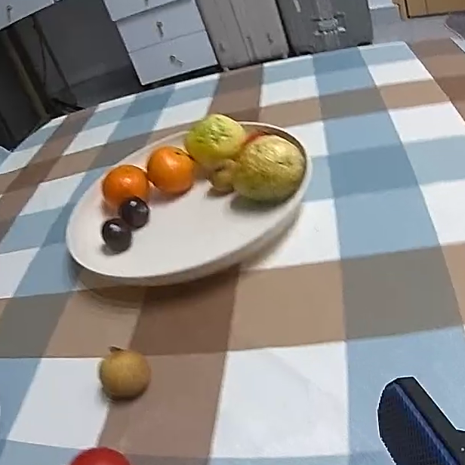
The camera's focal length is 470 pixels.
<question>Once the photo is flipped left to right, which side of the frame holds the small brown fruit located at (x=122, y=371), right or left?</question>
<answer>right</answer>
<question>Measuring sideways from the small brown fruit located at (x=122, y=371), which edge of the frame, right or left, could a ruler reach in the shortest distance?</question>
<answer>left</answer>
